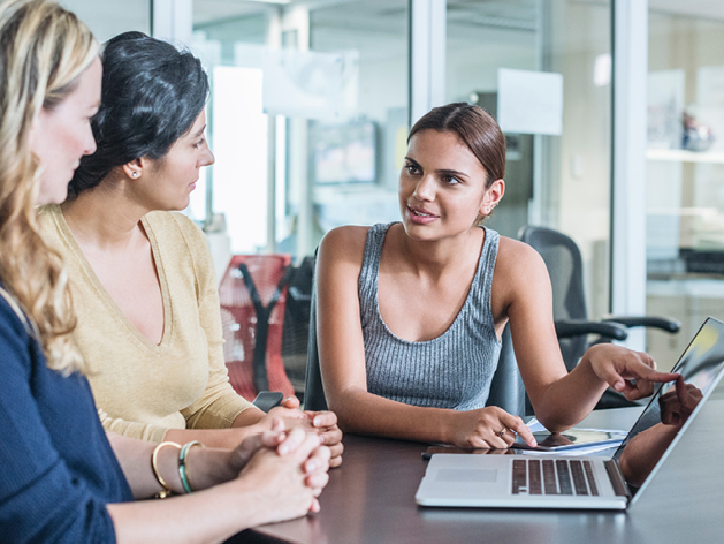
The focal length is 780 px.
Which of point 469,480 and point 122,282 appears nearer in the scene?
point 469,480

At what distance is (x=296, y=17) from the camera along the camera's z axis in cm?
356

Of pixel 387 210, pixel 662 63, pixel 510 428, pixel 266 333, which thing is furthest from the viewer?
pixel 662 63

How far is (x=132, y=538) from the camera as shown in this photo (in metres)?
0.85

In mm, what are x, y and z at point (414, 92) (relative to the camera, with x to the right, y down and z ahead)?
(239, -809, 3543)

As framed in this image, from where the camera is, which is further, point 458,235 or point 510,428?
point 458,235

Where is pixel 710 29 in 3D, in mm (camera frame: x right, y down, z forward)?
(2383, -1656, 5355)

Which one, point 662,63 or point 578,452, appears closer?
point 578,452

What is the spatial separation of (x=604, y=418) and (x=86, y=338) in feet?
3.38

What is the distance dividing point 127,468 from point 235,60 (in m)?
2.45

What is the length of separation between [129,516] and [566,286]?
2449 millimetres

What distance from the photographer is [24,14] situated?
0.87m

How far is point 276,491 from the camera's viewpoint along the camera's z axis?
0.96 meters

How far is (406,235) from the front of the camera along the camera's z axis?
1.85m

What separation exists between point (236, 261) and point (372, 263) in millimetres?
1610

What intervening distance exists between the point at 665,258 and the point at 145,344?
4321mm

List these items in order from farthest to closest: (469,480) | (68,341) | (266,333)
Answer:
(266,333), (469,480), (68,341)

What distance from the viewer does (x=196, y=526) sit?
89 cm

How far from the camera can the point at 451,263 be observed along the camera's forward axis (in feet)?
5.89

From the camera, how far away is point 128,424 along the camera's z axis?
4.31 feet

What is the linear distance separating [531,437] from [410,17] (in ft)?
8.79

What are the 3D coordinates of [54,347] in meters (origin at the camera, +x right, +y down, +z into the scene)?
(-0.34, 0.08, 0.87)

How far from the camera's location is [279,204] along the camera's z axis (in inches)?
139
